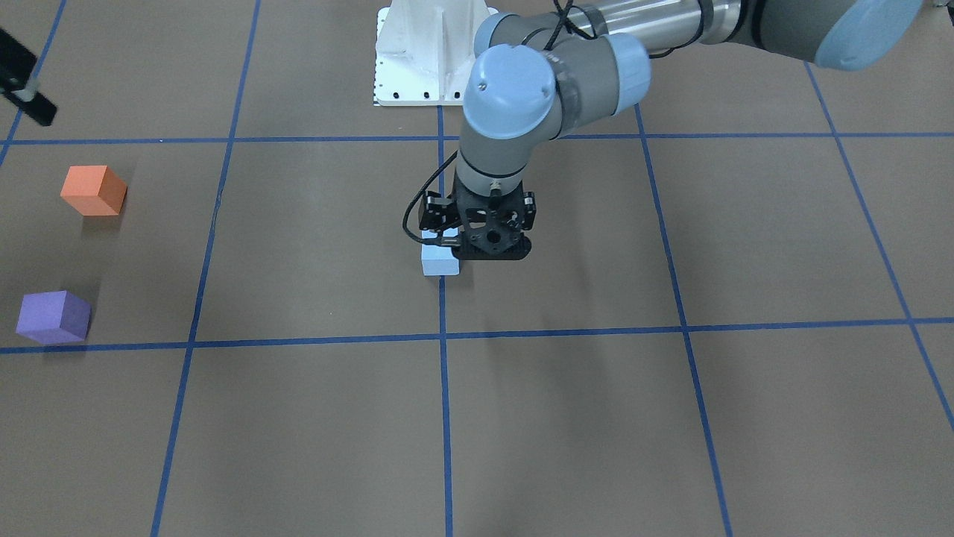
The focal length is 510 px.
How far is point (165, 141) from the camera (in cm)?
96.3
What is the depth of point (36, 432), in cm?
74.6
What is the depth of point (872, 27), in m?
0.590
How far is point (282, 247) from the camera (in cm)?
88.6
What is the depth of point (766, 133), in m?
1.043
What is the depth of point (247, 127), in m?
0.983
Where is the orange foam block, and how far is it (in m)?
(92, 190), 0.842 m
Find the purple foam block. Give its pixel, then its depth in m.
(51, 318), 0.754 m
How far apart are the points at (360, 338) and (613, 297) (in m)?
0.430
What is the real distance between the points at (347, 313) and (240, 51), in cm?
63.5
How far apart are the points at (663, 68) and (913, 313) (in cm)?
65.7
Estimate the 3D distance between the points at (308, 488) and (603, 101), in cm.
64.0
